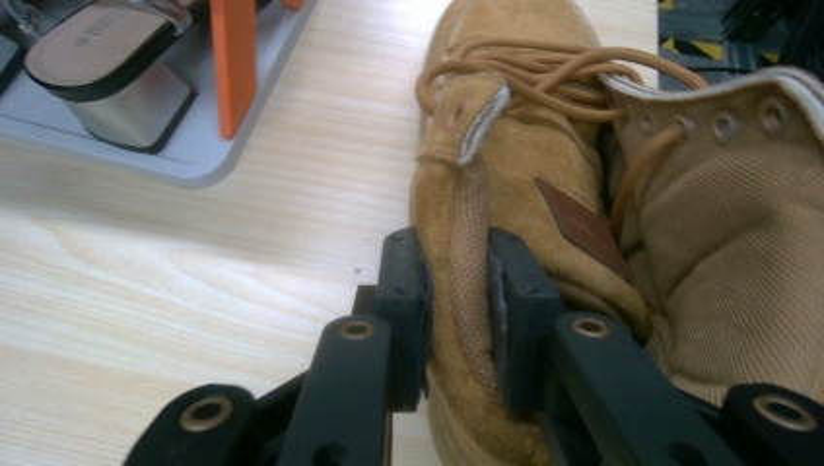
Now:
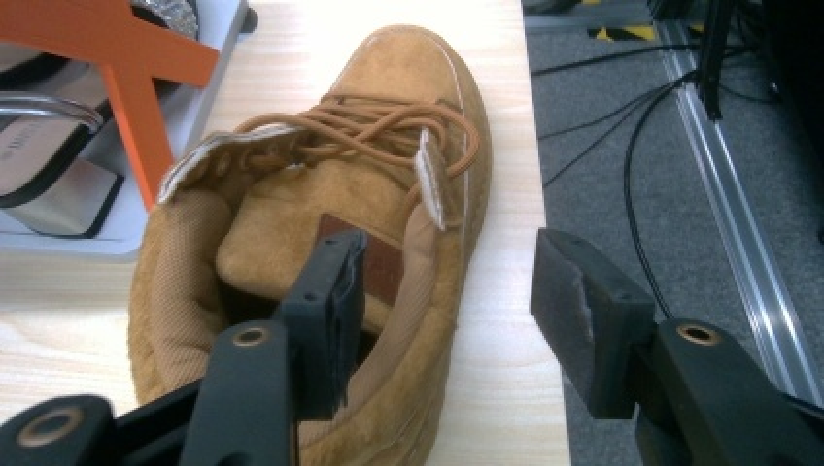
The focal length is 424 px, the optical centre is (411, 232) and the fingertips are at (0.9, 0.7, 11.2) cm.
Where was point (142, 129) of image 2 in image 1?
[236, 41]
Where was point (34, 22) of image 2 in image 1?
out of view
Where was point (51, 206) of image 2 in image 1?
[121, 110]
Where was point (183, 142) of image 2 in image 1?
[268, 67]
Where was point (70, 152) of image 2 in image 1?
[153, 52]
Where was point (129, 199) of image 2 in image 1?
[199, 118]
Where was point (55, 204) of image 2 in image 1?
[125, 108]
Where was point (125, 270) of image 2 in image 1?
[185, 197]
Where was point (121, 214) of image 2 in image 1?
[189, 134]
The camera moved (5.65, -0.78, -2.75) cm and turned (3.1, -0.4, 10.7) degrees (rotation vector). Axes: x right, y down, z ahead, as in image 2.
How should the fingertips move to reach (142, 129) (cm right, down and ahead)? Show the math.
In image 1: (236, 41)
Lens distortion: small
With the camera's turn undone = (236, 41) rotated by (-3.1, 0.4, -10.7) degrees = (213, 103)
Shift in x = 213 - 142 = 71 px
Pixels from centre = 213 - 411 = -198 px
Depth = (focal length × move right - pixels from centre × move ahead) / shift = (424 × 5.65 - (-198) × (-2.75)) / 71 = (2395.6 - 544.5) / 71 = 1851.1 / 71 = 26.1 cm
Right of the camera ≈ -16.7 cm
Down from the camera ≈ -6.5 cm
Offset = (right, down, depth) - fingertips = (-16.7, -6.5, 26.1) - (0.9, 0.7, 11.2) = (-17.6, -7.2, 14.9) cm
If I closed now, would that point be between the fingertips? no
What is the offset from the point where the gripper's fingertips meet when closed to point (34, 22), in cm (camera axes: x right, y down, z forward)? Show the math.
In image 1: out of view, so can't triangulate
Estimated depth ≈ 19.2 cm
Right of the camera ≈ -17.2 cm
Down from the camera ≈ -9.6 cm
Offset = (right, down, depth) - fingertips = (-17.2, -9.6, 19.2) - (0.9, 0.7, 11.2) = (-18.1, -10.3, 8.0) cm
If I closed now, would that point be between the fingertips? no
